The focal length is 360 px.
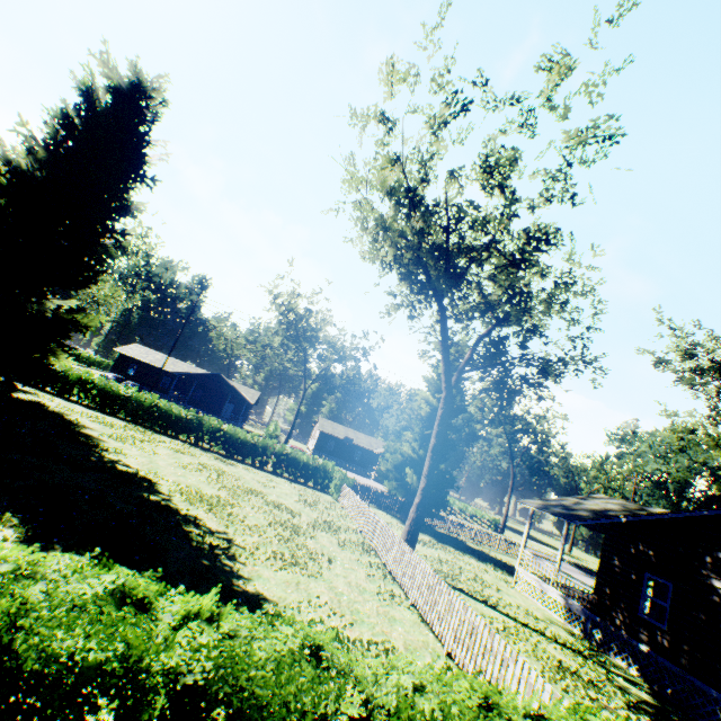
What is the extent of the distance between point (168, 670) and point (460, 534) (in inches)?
1281

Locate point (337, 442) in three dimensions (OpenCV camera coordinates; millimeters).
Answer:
(-3982, 14082, 62156)

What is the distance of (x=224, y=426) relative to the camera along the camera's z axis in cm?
2762

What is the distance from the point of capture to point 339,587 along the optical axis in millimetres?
10891

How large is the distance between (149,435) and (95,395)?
6.31 metres

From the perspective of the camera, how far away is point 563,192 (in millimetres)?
14242

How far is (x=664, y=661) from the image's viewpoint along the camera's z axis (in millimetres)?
12547

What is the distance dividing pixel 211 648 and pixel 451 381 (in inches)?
651

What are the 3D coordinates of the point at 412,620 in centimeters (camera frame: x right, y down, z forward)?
(154, 762, 1058)

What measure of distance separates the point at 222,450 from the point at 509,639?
21486mm

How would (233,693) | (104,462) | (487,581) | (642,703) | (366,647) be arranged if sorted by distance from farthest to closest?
(487,581)
(104,462)
(642,703)
(366,647)
(233,693)

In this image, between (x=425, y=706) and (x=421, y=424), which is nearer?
(x=425, y=706)

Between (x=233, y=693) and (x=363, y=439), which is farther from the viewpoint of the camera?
(x=363, y=439)

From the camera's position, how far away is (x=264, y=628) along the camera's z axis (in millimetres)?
4324

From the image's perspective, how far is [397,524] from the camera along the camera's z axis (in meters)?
25.5

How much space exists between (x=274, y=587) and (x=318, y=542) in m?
5.44

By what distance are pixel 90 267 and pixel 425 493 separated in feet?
70.6

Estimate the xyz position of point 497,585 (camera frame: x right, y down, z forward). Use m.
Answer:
(7.24, 11.88, 19.06)

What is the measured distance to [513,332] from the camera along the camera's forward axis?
23047 millimetres

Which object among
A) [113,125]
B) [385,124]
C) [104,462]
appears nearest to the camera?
[104,462]

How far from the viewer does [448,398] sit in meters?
18.5

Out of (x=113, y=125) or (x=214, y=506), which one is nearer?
(x=214, y=506)

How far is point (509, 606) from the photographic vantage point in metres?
15.8
